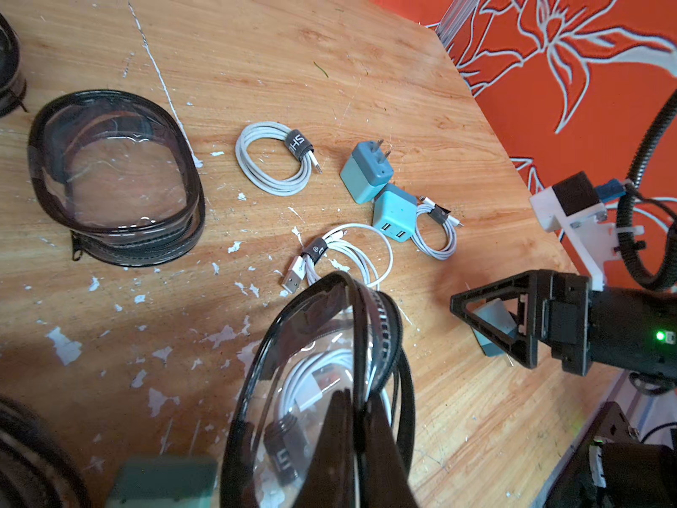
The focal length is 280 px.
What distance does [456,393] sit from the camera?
25.5 centimetres

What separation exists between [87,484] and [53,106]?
0.193 meters

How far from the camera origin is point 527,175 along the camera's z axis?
57.8cm

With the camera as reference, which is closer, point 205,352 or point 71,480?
point 71,480

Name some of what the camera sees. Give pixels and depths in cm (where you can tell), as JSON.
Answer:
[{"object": "table", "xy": [347, 66], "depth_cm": 40.2}, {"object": "held pouch", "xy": [303, 351]}, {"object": "teal block", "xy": [162, 481], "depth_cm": 14.1}]

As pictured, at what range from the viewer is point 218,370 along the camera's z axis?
18.7 centimetres

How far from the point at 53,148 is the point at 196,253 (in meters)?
0.093

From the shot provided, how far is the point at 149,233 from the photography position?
168 mm

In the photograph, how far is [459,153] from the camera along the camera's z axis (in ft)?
1.452

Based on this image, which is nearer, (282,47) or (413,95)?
(282,47)

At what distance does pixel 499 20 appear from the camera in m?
0.575

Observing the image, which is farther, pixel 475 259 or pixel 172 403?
pixel 475 259

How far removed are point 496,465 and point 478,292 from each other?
141 mm

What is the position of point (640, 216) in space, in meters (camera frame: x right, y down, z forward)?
(0.514, -0.060, 0.438)

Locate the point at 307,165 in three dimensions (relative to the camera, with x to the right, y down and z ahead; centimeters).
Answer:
(-2.8, -8.0, 27.5)

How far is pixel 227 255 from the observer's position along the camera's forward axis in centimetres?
22.0

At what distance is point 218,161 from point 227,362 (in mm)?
154

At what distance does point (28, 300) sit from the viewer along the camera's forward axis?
6.53 inches
